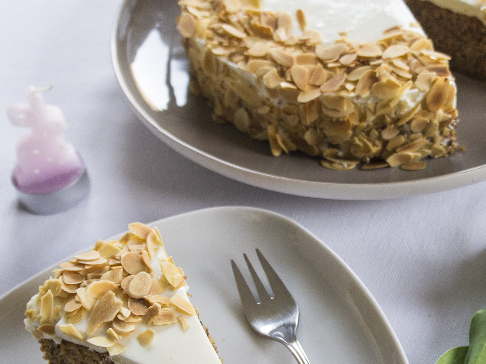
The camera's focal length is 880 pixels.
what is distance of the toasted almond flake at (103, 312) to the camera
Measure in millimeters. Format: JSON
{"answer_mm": 362}
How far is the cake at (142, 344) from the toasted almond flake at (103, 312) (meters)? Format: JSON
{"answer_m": 0.021}
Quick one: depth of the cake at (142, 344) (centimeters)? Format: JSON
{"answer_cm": 35.9}
